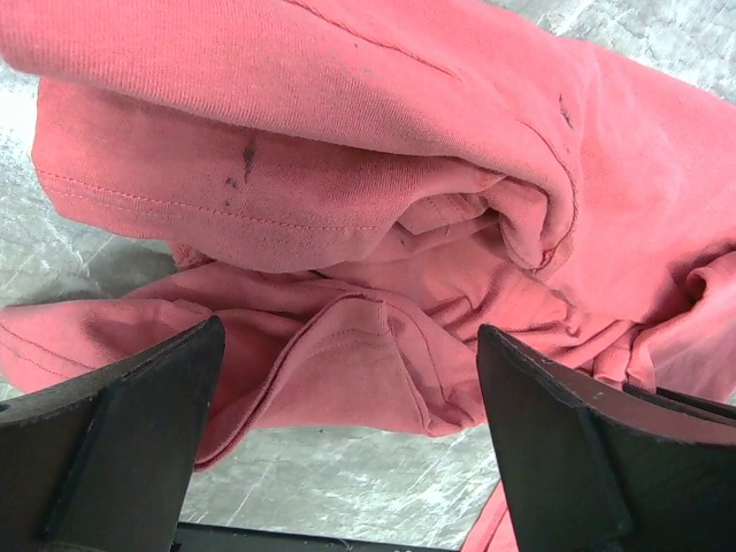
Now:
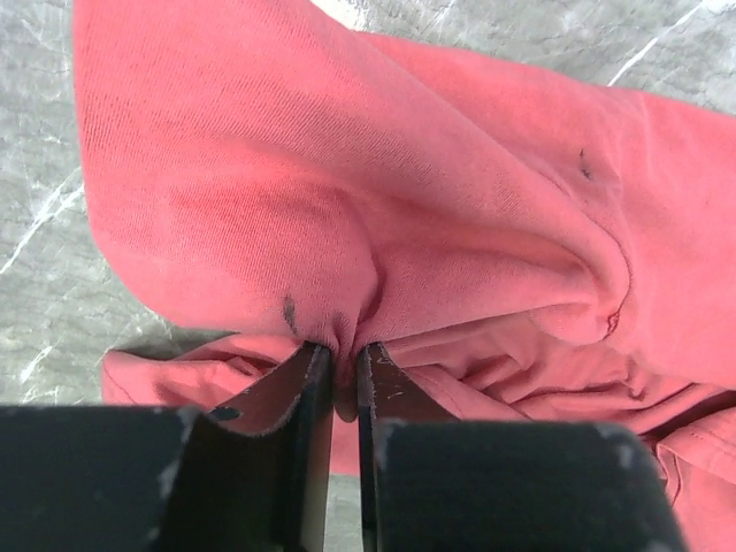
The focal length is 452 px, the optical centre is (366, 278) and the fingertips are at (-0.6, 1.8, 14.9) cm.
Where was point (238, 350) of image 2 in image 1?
[182, 290]
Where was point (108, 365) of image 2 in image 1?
[7, 322]
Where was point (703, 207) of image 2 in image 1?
[637, 158]
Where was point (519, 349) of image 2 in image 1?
[471, 287]
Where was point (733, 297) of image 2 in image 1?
[654, 242]
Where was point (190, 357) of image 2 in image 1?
[125, 297]
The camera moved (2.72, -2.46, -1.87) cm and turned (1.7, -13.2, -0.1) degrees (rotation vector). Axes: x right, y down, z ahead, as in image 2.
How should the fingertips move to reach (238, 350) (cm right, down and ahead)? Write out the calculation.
Same point in image 1: (182, 290)
Lens distortion: small
Corrected for the turn = (182, 290) rotated by (-1.7, 13.2, 0.1) degrees = (295, 302)
Disparity in x = 295 - 238 = 57 px
Pixels from centre = 295 - 366 = -71 px
Depth = (focal length * move right - pixels from centre * move ahead) / disparity = (452 * 2.72 - (-71) * (-1.87)) / 57 = (1229.44 - 132.77) / 57 = 1096.67 / 57 = 19.2 cm
Right of the camera = (x - centre x) * depth / focal length = (238 - 366) * 19.2 / 452 = -5.4 cm
Down from the camera = (y - centre y) * depth / focal length = (350 - 278) * 19.2 / 452 = 3.1 cm
From the fingertips = (right, down, depth) - fingertips = (-5.4, 3.1, 19.2) - (-0.6, 1.8, 14.9) = (-4.8, 1.3, 4.3) cm
Would closing now pinch that exact spot? no
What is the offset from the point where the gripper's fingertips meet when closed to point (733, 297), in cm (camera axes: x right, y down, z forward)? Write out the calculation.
Same point in image 1: (654, 242)
Lens distortion: small
Corrected for the turn = (654, 242) rotated by (-1.7, 13.2, 0.1) degrees = (828, 250)
Disparity in x = 828 - 733 = 95 px
Pixels from centre = 828 - 366 = 462 px
Depth = (focal length * move right - pixels from centre * move ahead) / disparity = (452 * 2.72 - 462 * (-1.87)) / 95 = (1229.44 - (-863.94)) / 95 = 2093.38 / 95 = 22.0 cm
Right of the camera: about 18.1 cm
Down from the camera: about 0.9 cm
From the fingertips = (right, down, depth) - fingertips = (18.1, 0.9, 22.0) - (-0.6, 1.8, 14.9) = (18.7, -0.9, 7.1) cm
Would closing now pinch that exact spot? no
